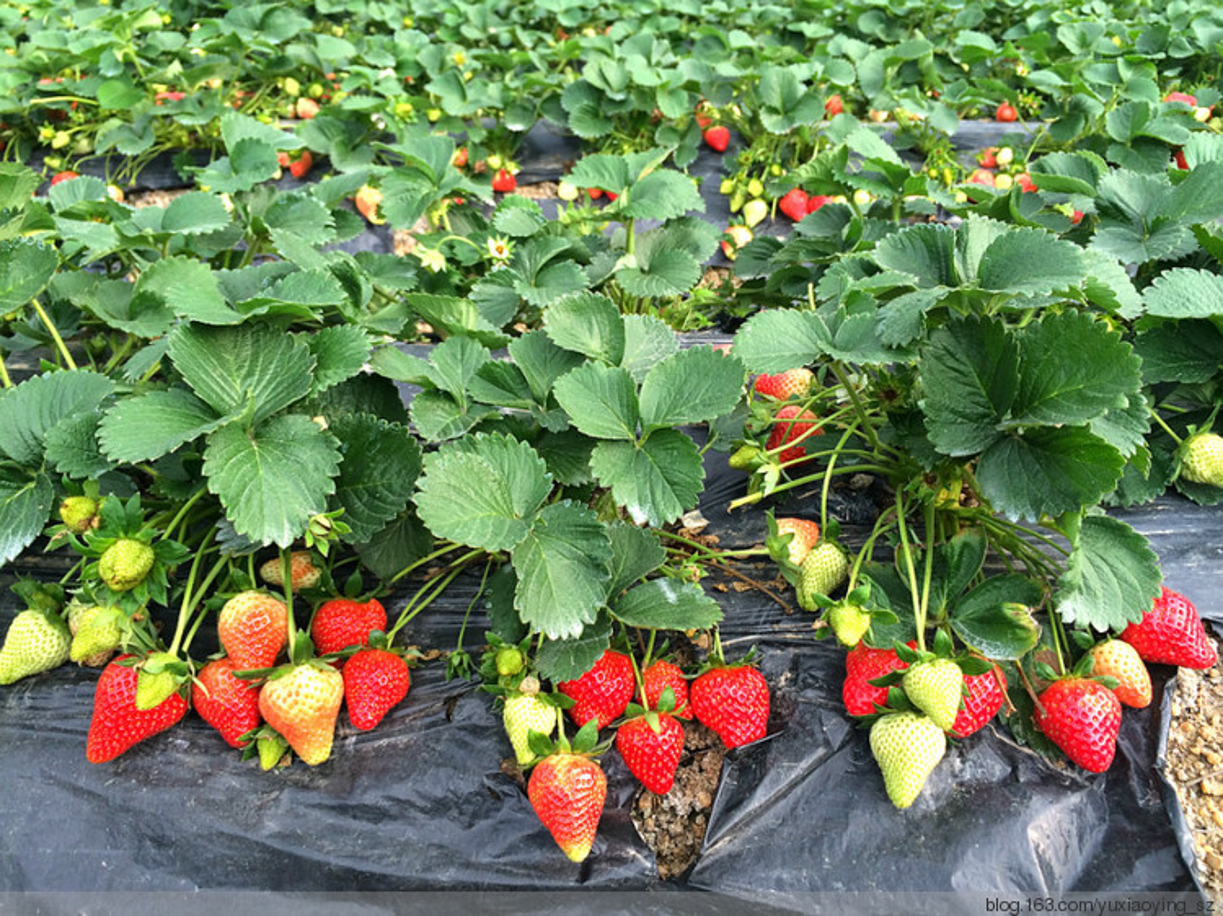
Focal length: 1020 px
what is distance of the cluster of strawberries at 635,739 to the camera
roughly 427 mm
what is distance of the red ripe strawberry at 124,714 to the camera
roughly 433 mm
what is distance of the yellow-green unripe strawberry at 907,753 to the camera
roughly 402 mm
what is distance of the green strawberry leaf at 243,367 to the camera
roughly 445 mm
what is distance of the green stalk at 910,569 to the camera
roughly 441 mm
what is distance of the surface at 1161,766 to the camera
roughly 426 mm
